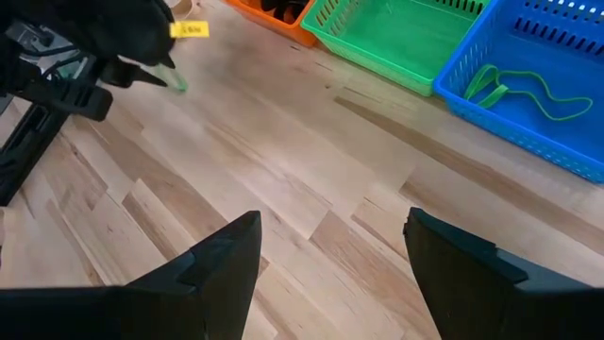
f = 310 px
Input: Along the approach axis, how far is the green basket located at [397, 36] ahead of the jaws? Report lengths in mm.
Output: approx. 255 millimetres
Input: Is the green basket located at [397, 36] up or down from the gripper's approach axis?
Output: up
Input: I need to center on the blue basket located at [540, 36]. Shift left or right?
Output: right
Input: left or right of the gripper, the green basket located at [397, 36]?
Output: right
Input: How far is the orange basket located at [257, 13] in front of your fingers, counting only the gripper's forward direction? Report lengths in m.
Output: approx. 0.271 metres
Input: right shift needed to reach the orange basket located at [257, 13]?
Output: no
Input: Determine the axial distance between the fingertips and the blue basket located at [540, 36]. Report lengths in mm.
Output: approx. 192 millimetres
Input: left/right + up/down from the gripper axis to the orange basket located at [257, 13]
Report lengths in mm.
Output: left: 66 millimetres, then up: 98 millimetres
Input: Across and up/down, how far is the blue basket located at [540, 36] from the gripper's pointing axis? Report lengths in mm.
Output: right: 189 millimetres, then up: 72 millimetres
